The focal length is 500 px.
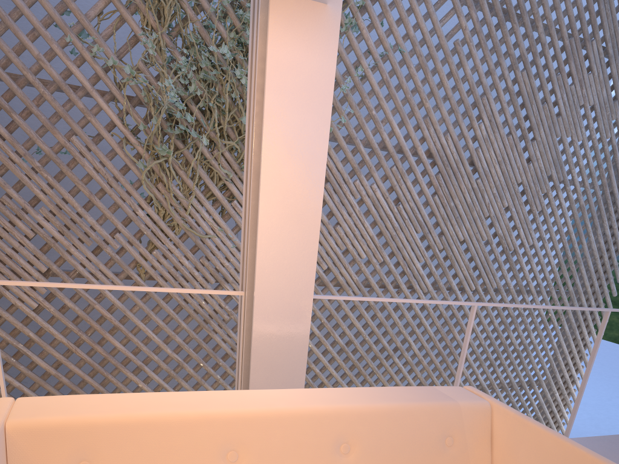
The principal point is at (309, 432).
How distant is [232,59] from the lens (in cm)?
231

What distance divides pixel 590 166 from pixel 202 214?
2.88 meters

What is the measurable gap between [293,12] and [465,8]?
13.0ft

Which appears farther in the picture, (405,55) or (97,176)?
(405,55)

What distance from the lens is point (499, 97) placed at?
300 centimetres

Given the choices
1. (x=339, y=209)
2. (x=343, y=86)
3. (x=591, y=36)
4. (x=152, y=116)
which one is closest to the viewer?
(x=152, y=116)

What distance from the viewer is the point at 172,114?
2.34m

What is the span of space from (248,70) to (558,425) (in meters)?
4.34

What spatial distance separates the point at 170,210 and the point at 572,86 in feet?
8.93

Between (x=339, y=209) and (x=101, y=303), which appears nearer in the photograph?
(x=339, y=209)

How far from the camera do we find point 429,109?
2823mm

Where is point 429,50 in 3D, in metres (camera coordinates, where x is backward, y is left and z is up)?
(-2.70, -0.65, 2.07)

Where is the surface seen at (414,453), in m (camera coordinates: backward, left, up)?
(-1.02, -0.22, -0.04)

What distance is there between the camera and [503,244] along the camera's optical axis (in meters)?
3.46

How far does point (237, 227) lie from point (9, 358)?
1.33 metres

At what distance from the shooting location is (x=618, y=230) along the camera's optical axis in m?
4.02

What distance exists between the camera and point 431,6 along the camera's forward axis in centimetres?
260

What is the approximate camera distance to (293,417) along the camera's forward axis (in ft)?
3.02

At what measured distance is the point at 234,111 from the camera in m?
2.38

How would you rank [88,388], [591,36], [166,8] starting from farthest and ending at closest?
[88,388] > [591,36] > [166,8]

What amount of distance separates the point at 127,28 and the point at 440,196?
7.52 ft

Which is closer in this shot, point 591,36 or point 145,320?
point 145,320

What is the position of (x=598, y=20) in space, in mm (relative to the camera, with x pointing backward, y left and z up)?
(-4221, -2450, 3490)
